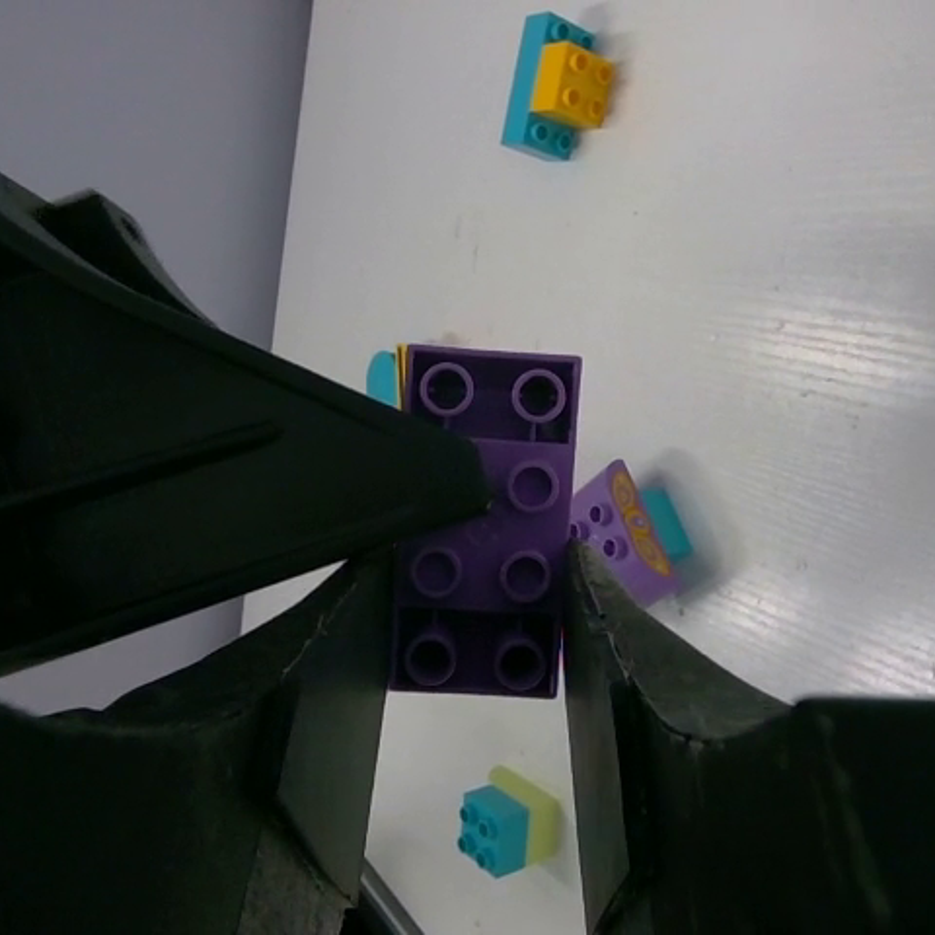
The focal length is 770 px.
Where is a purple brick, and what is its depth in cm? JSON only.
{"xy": [610, 521], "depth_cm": 32.0}
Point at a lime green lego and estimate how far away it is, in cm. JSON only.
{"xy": [544, 809], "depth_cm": 39.5}
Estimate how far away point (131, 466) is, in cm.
11.5
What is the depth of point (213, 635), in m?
0.783
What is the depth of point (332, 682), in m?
0.094
